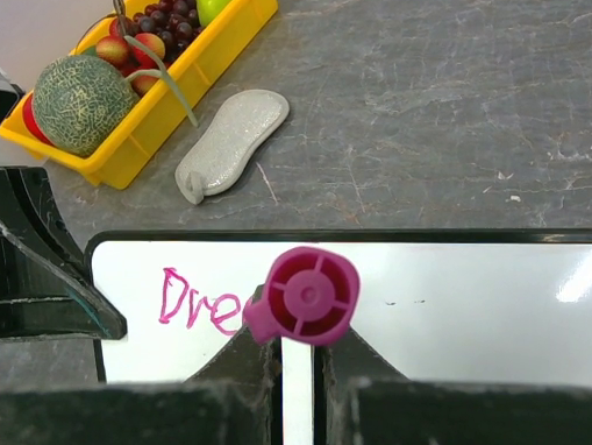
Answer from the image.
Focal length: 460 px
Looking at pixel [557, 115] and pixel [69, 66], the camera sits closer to pixel [557, 115].
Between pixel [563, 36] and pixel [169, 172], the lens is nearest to pixel [563, 36].
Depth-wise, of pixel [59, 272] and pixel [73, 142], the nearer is pixel [59, 272].
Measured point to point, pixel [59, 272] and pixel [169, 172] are 289 mm apart.
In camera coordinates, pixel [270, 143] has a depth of 500 mm.
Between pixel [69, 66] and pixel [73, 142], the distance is 80 mm.
